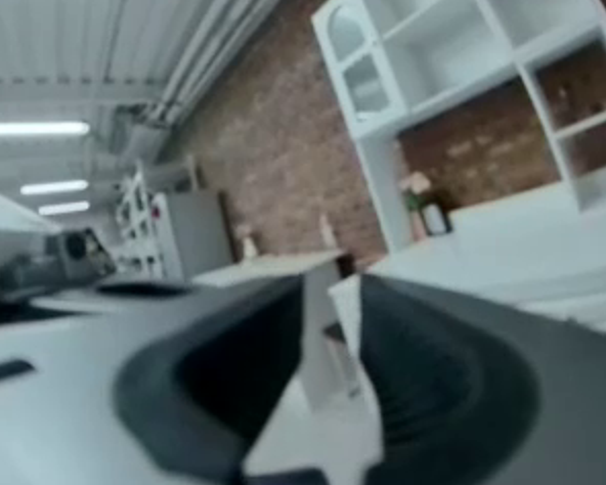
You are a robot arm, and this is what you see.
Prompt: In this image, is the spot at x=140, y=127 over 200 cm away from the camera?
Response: yes

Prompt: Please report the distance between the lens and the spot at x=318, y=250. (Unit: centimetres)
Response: The depth is 216 cm.

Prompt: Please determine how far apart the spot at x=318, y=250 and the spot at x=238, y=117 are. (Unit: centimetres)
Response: roughly 136 cm

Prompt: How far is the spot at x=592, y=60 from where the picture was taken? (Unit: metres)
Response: Depth: 0.66 m.

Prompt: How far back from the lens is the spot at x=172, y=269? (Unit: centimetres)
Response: About 297 cm from the camera.

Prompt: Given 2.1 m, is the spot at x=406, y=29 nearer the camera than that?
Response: yes

